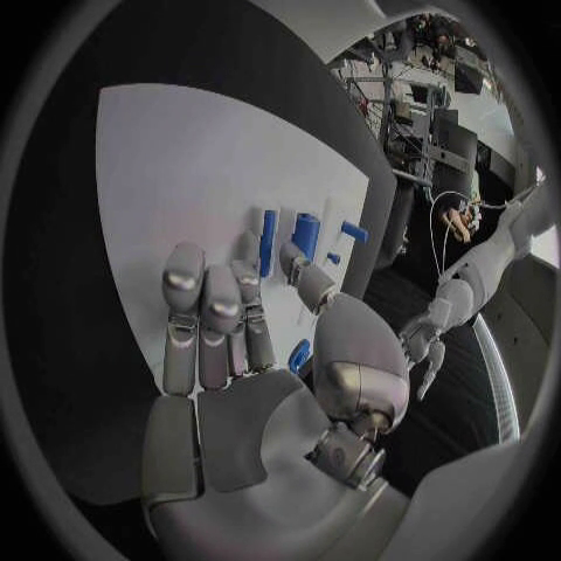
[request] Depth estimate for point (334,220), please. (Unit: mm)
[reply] Point (334,220) sits about 218 mm away.
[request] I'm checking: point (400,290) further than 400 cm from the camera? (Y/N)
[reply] N
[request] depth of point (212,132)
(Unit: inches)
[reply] Its depth is about 3 in.
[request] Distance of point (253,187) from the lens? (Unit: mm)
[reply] Estimated at 119 mm.
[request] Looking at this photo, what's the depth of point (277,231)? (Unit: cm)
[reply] About 15 cm from the camera.
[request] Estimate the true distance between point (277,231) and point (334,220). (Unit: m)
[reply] 0.11 m or so.
